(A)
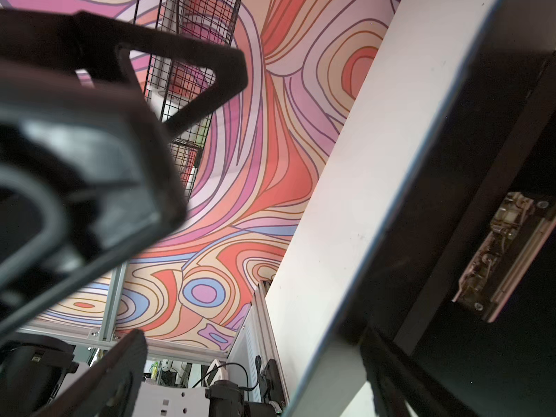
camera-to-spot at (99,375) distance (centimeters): 6.4
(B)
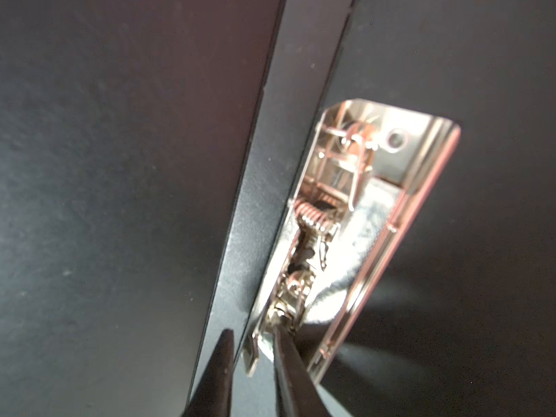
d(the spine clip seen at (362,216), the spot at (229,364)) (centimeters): 6.1
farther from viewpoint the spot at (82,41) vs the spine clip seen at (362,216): spine clip seen at (362,216)
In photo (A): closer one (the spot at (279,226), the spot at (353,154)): spot at (353,154)
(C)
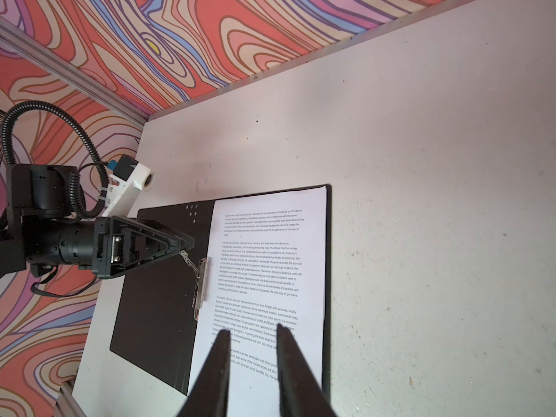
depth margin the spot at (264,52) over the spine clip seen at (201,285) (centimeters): 5.9
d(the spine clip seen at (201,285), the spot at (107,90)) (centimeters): 60.3
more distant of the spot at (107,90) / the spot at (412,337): spot at (107,90)
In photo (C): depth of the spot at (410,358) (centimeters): 24.9
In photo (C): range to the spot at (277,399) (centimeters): 29.0
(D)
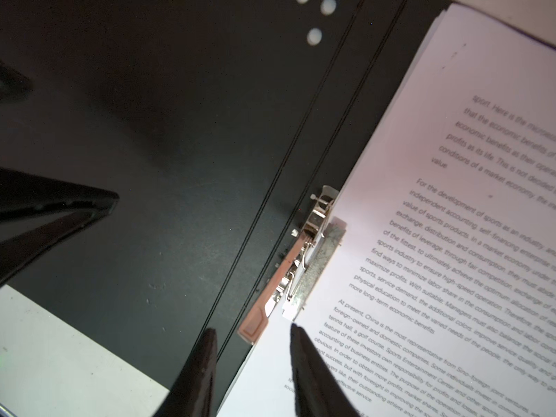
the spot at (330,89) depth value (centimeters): 13.7
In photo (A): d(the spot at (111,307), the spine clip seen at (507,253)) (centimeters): 73.3
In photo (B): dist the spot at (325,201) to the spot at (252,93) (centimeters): 4.3
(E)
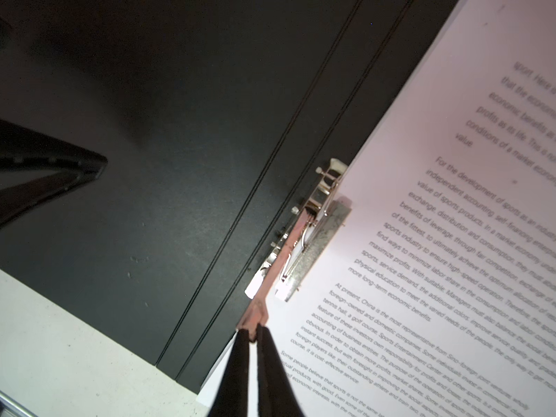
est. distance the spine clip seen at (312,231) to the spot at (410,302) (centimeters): 7.3
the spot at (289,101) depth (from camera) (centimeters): 12.4
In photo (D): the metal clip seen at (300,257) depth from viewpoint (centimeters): 15.5
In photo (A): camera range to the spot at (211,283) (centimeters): 63.5
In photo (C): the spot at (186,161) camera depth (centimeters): 51.3
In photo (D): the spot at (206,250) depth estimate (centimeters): 16.2
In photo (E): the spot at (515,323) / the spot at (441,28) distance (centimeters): 15.7
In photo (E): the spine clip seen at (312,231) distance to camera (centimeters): 14.2
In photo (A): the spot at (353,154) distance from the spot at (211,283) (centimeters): 47.1
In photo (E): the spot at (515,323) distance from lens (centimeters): 15.4
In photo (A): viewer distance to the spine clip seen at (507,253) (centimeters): 20.8
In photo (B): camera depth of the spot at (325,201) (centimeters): 8.2
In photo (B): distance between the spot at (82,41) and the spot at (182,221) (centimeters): 5.8
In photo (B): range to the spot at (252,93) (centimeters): 8.1
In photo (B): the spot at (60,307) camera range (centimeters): 7.5
